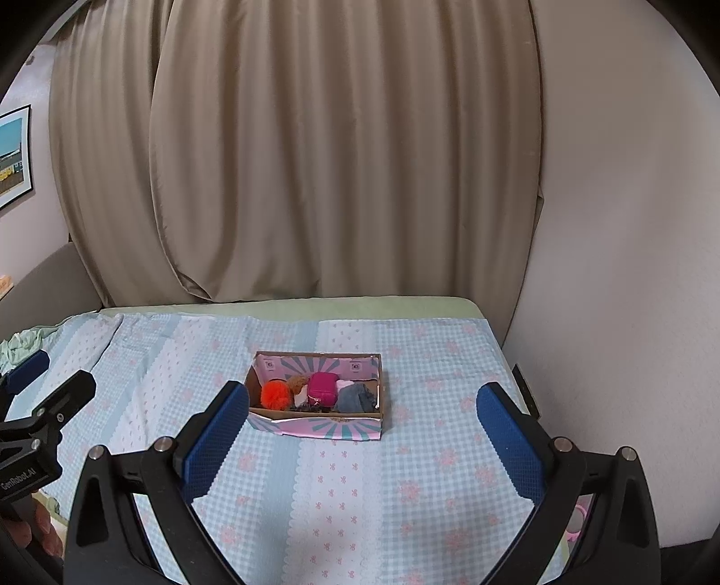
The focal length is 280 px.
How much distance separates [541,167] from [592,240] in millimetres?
333

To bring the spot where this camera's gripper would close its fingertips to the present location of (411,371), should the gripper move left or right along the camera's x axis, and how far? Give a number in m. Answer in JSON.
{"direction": "right", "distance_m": 0.137}

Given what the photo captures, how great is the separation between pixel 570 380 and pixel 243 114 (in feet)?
4.16

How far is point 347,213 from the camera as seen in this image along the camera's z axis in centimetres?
89.6

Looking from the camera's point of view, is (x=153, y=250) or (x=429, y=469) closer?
(x=429, y=469)

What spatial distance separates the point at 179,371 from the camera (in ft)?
2.40

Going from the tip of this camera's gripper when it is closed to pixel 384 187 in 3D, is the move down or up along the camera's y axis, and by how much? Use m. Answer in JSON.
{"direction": "up", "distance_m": 0.425}

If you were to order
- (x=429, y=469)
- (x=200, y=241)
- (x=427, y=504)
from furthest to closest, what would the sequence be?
(x=200, y=241) → (x=429, y=469) → (x=427, y=504)

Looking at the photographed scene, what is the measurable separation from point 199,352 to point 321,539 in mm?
684

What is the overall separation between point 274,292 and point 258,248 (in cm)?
19.6

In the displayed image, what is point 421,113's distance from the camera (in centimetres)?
69.2

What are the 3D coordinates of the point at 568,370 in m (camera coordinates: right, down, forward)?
(0.595, 0.177, 0.612)

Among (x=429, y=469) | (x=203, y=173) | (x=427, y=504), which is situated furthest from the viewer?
(x=203, y=173)

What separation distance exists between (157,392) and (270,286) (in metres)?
0.57

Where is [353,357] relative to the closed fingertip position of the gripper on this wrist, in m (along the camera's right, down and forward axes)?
(-0.017, 0.082, 0.524)

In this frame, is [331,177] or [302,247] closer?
[331,177]

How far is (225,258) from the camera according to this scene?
93.9 centimetres

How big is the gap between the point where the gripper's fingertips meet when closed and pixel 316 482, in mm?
499

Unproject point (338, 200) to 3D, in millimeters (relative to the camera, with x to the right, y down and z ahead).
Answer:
(-73, -354, 860)

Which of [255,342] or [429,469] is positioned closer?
[429,469]

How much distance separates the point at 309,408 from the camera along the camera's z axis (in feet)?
1.93

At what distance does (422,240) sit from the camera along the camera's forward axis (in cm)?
95.6

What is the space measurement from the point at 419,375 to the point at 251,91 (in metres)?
0.99

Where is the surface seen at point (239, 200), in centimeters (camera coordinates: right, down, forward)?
(-41.6, -37.2, 83.0)

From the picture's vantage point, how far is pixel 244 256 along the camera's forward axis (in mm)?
940

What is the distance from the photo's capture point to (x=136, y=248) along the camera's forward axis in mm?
891

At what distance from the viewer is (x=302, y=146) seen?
2.517 ft
